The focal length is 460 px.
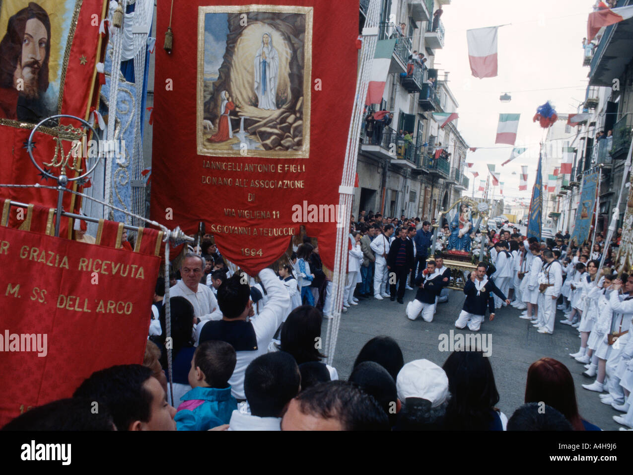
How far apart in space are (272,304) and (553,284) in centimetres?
772

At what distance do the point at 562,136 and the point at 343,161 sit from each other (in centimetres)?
4798

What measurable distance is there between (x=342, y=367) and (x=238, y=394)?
3.44 meters

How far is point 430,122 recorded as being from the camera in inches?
1255

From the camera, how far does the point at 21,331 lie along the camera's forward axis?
2.31m

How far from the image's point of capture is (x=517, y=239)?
43.9 feet

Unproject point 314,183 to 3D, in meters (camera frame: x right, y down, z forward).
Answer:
(-0.02, -0.43, 3.63)

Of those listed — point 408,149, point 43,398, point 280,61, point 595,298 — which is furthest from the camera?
point 408,149

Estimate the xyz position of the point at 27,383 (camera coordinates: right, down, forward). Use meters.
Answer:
(-1.45, 0.73, 2.30)

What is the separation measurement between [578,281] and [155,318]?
8961 mm

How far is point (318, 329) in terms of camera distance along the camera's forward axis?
3234 millimetres

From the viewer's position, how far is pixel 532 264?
1019 cm

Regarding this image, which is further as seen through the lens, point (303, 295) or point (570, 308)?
point (570, 308)

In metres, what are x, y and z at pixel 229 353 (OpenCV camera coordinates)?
(-0.50, 0.67, 2.64)

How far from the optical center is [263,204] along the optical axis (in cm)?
371

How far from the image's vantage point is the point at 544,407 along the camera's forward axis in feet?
7.24

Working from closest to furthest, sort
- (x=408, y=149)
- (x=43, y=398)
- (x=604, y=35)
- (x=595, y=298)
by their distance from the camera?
(x=43, y=398)
(x=595, y=298)
(x=604, y=35)
(x=408, y=149)

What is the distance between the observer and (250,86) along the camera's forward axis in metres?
3.64

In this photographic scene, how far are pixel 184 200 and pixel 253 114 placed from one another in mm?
922

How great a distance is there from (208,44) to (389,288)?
9.51 metres

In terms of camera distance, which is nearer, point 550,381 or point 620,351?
point 550,381

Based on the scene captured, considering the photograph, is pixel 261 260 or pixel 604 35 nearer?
pixel 261 260

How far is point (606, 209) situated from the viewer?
17.6 metres
